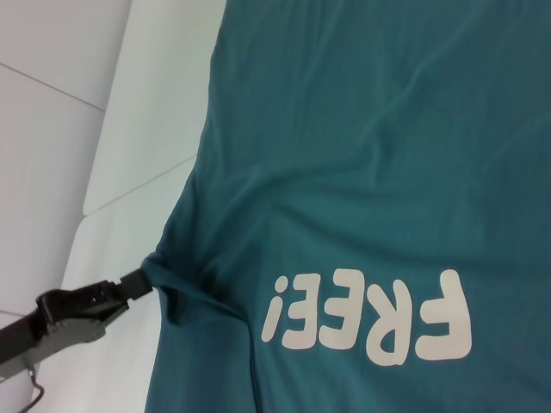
Query: What's the distance to the point at (267,69) from the camera position?
A: 112.0 cm
B: 51.8 cm
C: 242.1 cm
Result: B: 51.8 cm
Query: What depth would a depth sensor at the camera report for the point at (142,64)?
A: 159.0 cm
B: 85.7 cm
Result: B: 85.7 cm
Query: the point at (269,332) further from lens than the point at (140,244)
A: Yes
B: No
Result: B: No
Query: Length of the straight line joining the point at (140,244) and the point at (142,64)?
A: 61.1 cm
B: 36.2 cm
Result: B: 36.2 cm
